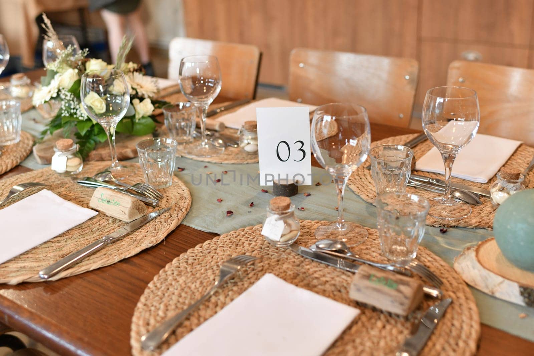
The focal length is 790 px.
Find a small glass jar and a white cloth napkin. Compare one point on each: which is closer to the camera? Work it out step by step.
Small glass jar: pixel (281, 222), depth ≈ 111.0 cm
White cloth napkin: pixel (473, 158), depth ≈ 140.2 cm
Compare the depths: 111.0 < 140.2
Answer: small glass jar
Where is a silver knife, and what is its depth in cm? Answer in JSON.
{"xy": [347, 266], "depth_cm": 106.2}
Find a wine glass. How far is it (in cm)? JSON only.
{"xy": [340, 158], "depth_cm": 111.0}
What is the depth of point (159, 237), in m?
1.164
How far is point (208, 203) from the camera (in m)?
1.288
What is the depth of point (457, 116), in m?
1.198
